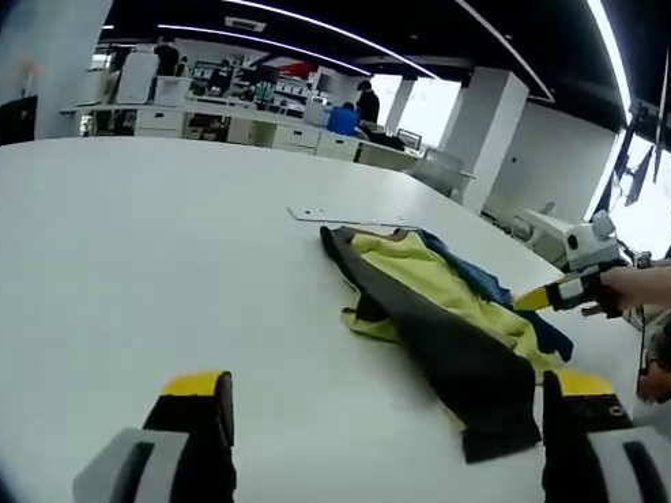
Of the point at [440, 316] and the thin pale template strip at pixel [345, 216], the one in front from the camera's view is the point at [440, 316].
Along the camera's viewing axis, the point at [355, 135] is 8.7 ft out.
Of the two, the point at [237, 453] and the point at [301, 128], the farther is the point at [301, 128].
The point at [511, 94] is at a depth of 10.8 ft.
